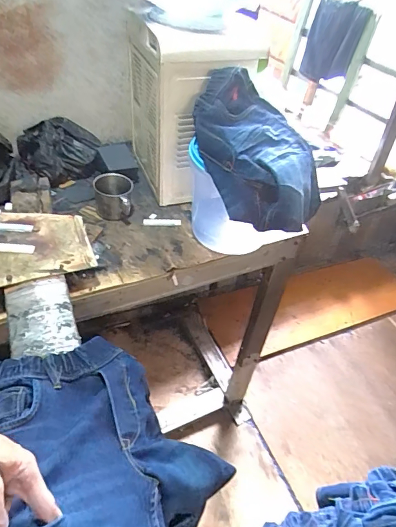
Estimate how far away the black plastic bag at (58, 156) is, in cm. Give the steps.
Opposite edges: (16, 144), (100, 144)
Real size ≈ 20.0 cm
Size in pixels = 100 - 16 = 84 px
Focal length ≈ 390 px
Distance = focal length * real size / size in pixels = 390 * 20.0 / 84 = 92.9 cm
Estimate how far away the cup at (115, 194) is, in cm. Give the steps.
Opposite edges: (113, 172), (113, 221)
Real size ≈ 10.7 cm
Size in pixels = 221 - 172 = 49 px
Distance = focal length * real size / size in pixels = 390 * 10.7 / 49 = 85.2 cm
